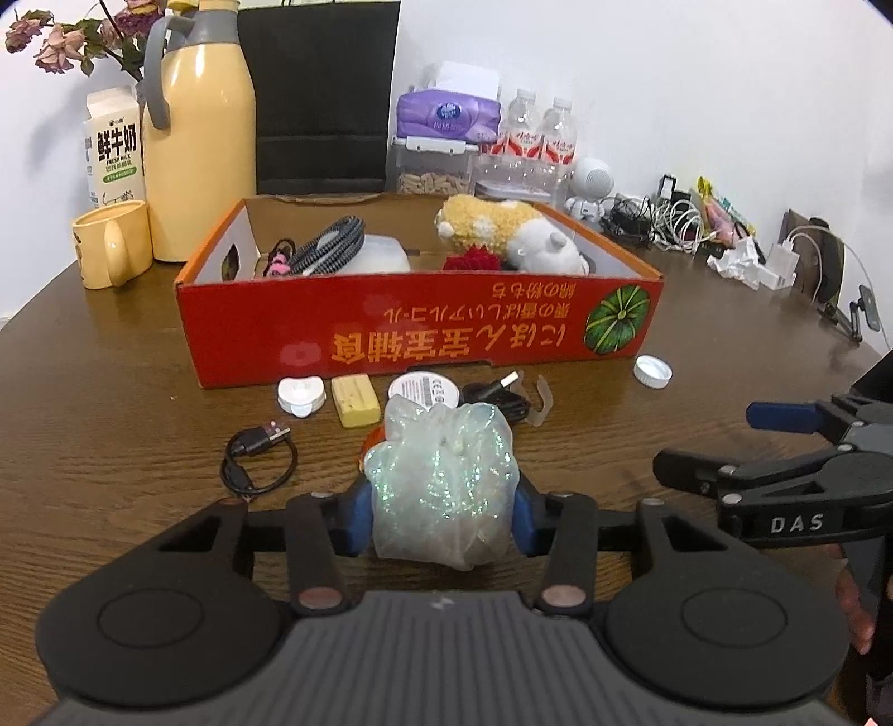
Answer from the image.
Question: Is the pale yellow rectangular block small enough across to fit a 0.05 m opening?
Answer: yes

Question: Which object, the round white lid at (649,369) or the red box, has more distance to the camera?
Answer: round white lid

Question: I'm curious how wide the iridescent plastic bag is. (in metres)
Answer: 0.046

